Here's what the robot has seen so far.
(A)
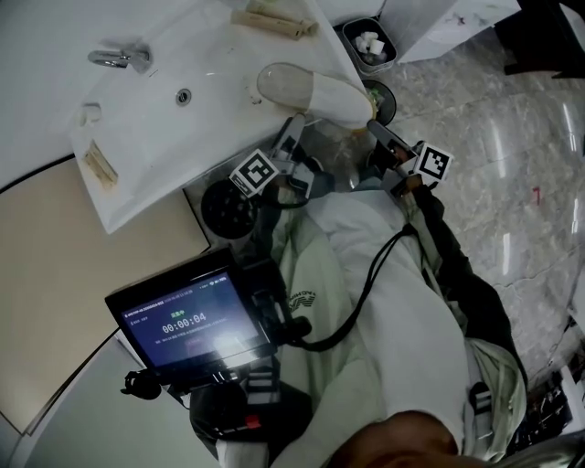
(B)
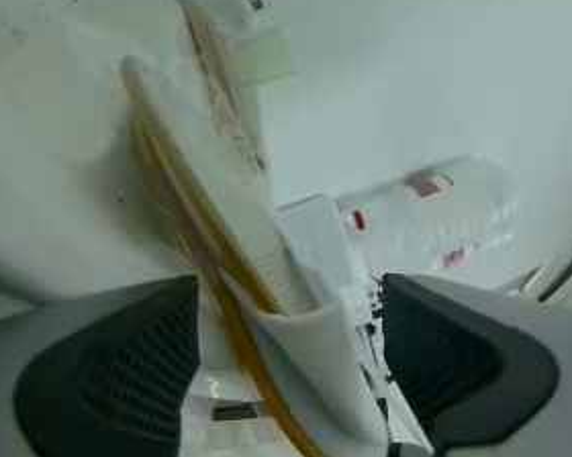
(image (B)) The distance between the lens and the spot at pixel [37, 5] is 19.6 cm.
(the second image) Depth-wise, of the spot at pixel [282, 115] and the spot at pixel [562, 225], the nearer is the spot at pixel [282, 115].
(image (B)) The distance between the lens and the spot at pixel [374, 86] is 57.9 cm.
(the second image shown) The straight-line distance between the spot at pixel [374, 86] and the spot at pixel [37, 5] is 58.8 cm.
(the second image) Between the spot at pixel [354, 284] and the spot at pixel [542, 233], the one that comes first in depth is the spot at pixel [354, 284].
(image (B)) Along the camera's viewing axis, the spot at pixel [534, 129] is 75.9 cm out.
